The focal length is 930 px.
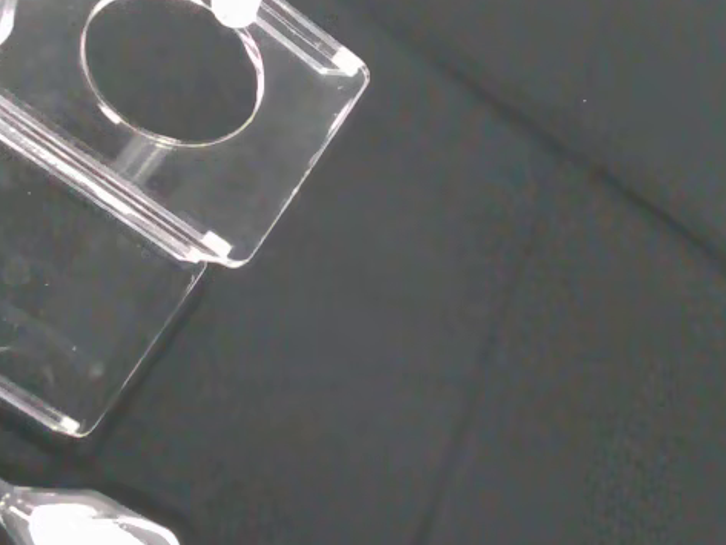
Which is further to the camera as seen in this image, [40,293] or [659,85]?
[659,85]

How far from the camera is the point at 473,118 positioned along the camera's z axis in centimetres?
52.5

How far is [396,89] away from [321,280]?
0.125 meters

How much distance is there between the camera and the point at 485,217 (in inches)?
19.93

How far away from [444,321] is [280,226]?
97 mm

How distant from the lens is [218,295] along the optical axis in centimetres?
42.5

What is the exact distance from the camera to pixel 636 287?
539mm

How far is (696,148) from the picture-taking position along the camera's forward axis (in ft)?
1.975

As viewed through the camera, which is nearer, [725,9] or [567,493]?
[567,493]

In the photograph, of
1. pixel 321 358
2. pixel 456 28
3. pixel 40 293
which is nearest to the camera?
pixel 40 293

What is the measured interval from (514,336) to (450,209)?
0.075m

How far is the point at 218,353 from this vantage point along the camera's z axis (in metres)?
0.416

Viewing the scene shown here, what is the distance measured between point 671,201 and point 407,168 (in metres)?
0.186

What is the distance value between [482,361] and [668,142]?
0.717 feet

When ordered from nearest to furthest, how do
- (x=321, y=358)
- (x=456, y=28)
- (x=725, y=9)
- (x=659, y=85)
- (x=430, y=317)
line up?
(x=321, y=358), (x=430, y=317), (x=456, y=28), (x=659, y=85), (x=725, y=9)

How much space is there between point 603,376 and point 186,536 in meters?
0.240

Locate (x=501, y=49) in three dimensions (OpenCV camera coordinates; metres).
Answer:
(0.082, -0.133, 0.552)

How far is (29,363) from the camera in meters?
0.381

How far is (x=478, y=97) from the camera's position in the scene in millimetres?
532

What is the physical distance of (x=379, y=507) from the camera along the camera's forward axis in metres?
0.427

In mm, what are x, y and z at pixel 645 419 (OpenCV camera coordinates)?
(153, 80, 511)

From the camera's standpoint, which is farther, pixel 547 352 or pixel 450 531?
pixel 547 352

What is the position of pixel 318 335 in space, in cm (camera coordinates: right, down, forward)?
(-2.1, 2.9, 44.0)
